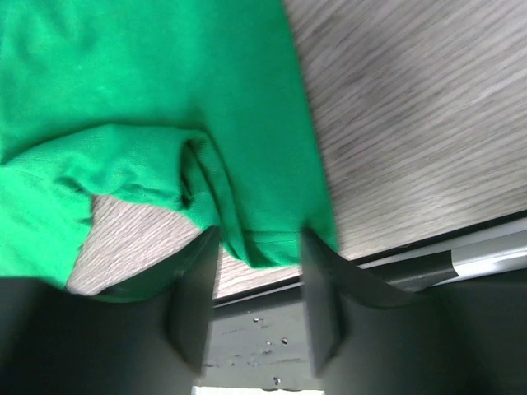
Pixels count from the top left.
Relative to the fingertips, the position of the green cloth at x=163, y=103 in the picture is higher.
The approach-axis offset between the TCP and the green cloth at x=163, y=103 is 2.7 centimeters.
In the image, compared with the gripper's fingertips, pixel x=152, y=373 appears lower.
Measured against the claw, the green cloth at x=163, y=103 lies left.
